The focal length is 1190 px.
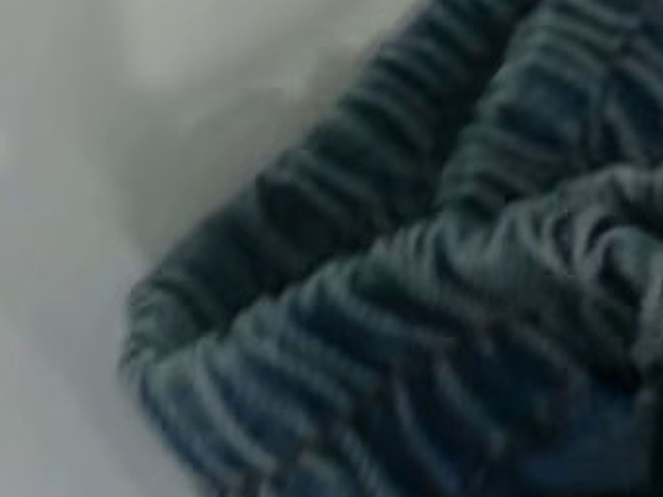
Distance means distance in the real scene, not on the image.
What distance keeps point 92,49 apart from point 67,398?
5.6 cm

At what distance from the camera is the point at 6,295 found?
0.189 m

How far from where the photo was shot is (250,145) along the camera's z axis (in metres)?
0.200

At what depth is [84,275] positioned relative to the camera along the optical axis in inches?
7.58

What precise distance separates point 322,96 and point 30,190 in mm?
51

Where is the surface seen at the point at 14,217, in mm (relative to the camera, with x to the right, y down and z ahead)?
(-50, -5, 187)

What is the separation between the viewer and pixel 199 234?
19.7cm

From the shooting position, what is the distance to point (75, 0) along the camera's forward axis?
0.605 ft

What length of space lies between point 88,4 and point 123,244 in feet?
0.127

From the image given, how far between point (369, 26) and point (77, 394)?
0.079 metres

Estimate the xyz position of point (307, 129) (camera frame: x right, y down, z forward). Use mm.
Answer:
(-4, -20, 203)

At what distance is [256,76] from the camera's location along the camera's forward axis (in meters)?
0.198

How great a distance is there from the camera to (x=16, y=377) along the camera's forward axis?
0.190m

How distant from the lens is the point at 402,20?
20.7 centimetres
